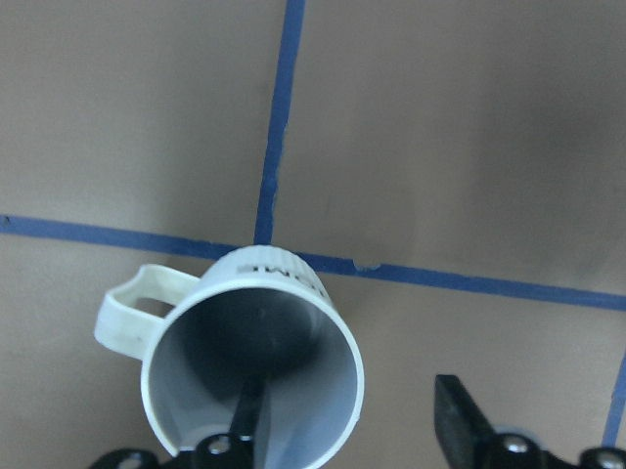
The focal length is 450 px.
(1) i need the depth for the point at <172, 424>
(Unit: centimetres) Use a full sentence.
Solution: From the viewpoint of this photo, the point at <172, 424> is 17.6 cm away.
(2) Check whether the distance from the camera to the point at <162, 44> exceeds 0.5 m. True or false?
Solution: False
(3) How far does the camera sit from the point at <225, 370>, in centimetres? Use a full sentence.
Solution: The camera is separated from the point at <225, 370> by 25.1 cm.
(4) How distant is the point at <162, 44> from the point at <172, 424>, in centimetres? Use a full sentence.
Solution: The real-world distance between the point at <172, 424> and the point at <162, 44> is approximately 18.6 cm.
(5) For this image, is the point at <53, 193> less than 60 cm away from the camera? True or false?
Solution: True
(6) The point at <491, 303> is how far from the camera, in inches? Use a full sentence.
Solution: The point at <491, 303> lies at roughly 10.9 in from the camera.
